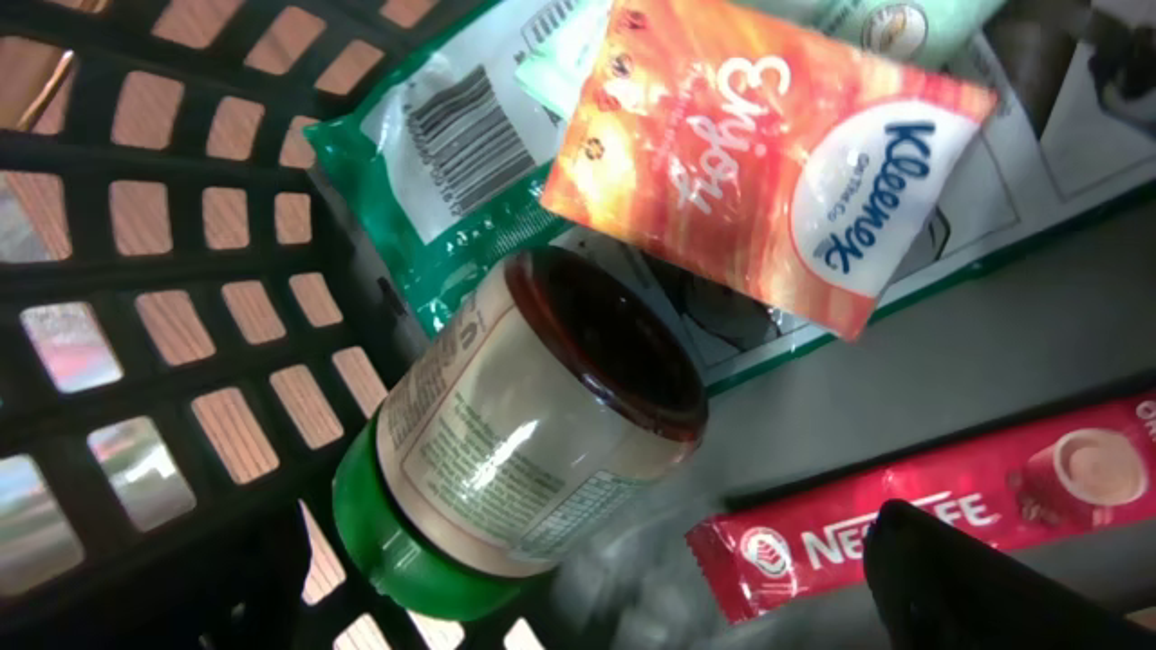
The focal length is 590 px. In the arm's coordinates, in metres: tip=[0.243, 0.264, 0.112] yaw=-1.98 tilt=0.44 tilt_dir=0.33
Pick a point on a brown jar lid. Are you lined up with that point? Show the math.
Brown jar lid: pixel (604, 334)
Going straight down, the gripper lands at: (623, 465)
Gap right in the image ≈ -0.008 m
Gap up in the image ≈ 0.026 m
Image right, in the arm's axes = (cos(yaw), sin(yaw)) = (cos(-1.98), sin(-1.98)) = (-0.398, -0.917)
Image up, in the arm's axes = (-sin(yaw), cos(yaw)) = (0.917, -0.398)
Move = gap right · image right + gap up · image up = -0.008 · (-0.398, -0.917) + 0.026 · (0.917, -0.398) = (0.027, -0.003) m
Goal = tip + move = (0.243, 0.264) + (0.027, -0.003) = (0.270, 0.261) m
Distance to move = √(0.027² + (-0.003)²) = 0.027 m
Lined up (within 0.02 m)? 0.027 ≥ 0.02, so no
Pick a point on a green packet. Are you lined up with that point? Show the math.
Green packet: pixel (436, 156)
Going straight down, the gripper lands at: (623, 465)
Gap right in the image ≈ -0.072 m
Gap up in the image ≈ 0.073 m
Image right, in the arm's axes = (cos(yaw), sin(yaw)) = (cos(-1.98), sin(-1.98)) = (-0.398, -0.917)
Image up, in the arm's axes = (-sin(yaw), cos(yaw)) = (0.917, -0.398)
Move = gap right · image right + gap up · image up = -0.072 · (-0.398, -0.917) + 0.073 · (0.917, -0.398) = (0.096, 0.037) m
Goal = tip + move = (0.243, 0.264) + (0.096, 0.037) = (0.339, 0.301) m
Distance to move = √(0.096² + 0.037²) = 0.103 m
Lined up (within 0.02 m)? 0.103 ≥ 0.02, so no
